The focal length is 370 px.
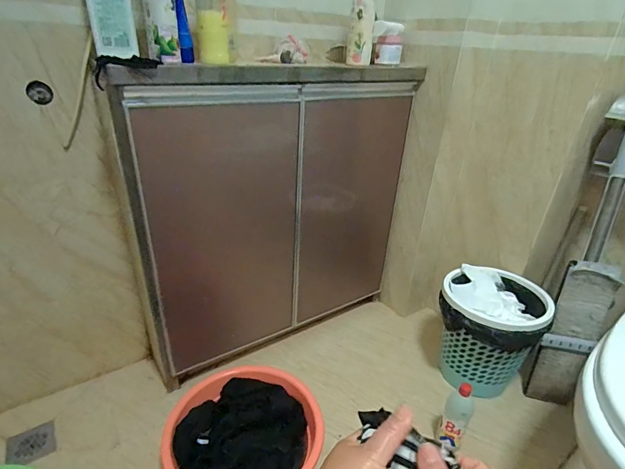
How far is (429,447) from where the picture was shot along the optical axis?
0.307 metres

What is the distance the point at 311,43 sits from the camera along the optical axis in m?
1.022

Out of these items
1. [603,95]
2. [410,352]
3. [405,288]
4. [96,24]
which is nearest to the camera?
[96,24]

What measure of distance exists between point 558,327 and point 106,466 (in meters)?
1.147

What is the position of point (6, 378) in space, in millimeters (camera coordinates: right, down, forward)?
(-787, 371, 939)

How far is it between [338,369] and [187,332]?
1.460ft

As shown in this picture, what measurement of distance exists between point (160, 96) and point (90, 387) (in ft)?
2.725

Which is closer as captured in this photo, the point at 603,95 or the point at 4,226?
the point at 4,226

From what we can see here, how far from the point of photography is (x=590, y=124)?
0.913m

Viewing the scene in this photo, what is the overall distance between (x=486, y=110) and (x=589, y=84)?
23.8 centimetres

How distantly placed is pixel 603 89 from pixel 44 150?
4.205 ft

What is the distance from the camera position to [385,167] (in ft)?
3.853

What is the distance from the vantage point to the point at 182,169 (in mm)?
825

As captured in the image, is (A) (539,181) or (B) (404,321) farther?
(B) (404,321)

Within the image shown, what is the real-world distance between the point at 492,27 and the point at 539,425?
102.7 cm

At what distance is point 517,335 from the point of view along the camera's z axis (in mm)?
900

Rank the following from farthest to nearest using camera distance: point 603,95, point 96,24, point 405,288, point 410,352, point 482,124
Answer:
point 405,288 > point 410,352 > point 482,124 > point 603,95 > point 96,24

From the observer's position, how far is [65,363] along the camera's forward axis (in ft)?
3.337

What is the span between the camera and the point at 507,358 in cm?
93.9

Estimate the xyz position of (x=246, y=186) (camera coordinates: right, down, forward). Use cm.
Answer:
(-16.3, -11.5, 93.9)

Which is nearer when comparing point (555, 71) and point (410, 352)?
point (555, 71)

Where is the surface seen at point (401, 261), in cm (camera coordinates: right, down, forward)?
(31.1, 9.6, 129.9)

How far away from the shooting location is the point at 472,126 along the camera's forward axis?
1.074 m
